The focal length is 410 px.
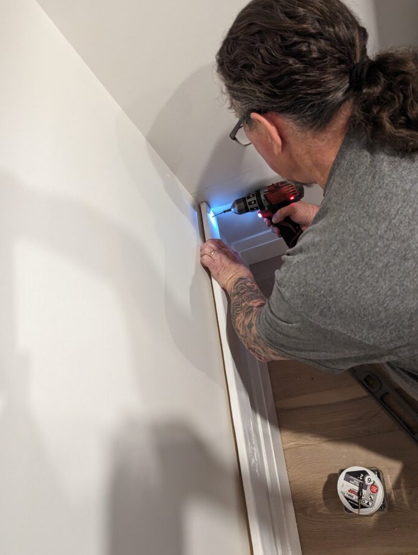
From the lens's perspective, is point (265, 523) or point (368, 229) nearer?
point (368, 229)

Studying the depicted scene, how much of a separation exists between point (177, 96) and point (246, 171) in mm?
362

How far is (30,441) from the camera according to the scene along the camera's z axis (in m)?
0.52

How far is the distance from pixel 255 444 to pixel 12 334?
2.74 feet

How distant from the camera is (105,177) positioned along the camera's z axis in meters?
0.84

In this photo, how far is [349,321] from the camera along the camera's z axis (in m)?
0.65

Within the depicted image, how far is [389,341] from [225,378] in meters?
0.60

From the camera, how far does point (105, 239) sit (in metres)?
0.78

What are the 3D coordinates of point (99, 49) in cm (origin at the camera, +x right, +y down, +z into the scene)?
(-24, -50, 89)

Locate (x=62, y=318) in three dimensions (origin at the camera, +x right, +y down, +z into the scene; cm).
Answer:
(-22, 6, 62)

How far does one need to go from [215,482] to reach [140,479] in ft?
0.96

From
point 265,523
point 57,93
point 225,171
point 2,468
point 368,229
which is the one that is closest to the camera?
point 2,468

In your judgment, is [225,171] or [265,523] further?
[225,171]

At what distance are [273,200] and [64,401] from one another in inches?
33.7

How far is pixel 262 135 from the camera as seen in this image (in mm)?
790

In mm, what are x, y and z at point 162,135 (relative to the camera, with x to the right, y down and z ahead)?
(-126, -388, 1120)

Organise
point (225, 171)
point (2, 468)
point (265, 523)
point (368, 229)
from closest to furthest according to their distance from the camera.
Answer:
point (2, 468) < point (368, 229) < point (265, 523) < point (225, 171)

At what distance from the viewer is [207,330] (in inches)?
45.4

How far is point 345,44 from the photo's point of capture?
66 cm

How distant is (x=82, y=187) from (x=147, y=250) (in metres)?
0.22

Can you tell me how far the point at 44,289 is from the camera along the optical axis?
1.97ft

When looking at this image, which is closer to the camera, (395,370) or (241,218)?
(395,370)

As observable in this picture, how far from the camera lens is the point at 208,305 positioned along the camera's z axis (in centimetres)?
122
